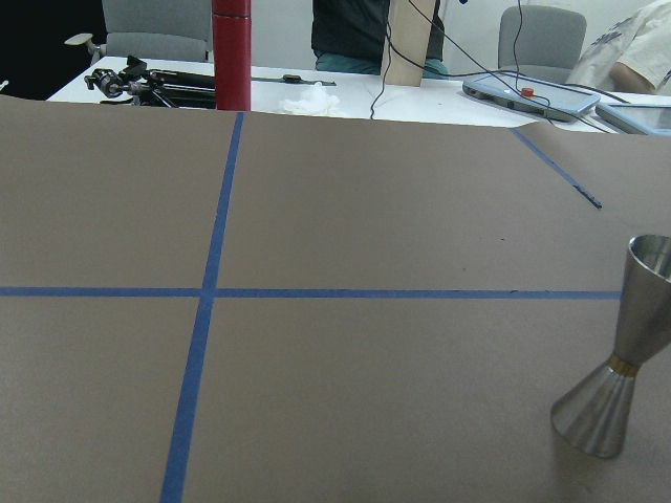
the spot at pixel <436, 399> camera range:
29.3 centimeters
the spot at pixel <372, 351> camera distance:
32.1 centimeters
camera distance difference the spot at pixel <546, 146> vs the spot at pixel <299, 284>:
30.4 centimeters
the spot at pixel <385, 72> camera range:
125.8 centimeters
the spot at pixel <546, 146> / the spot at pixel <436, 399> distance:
50.9 centimeters
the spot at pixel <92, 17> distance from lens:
203.0 centimeters
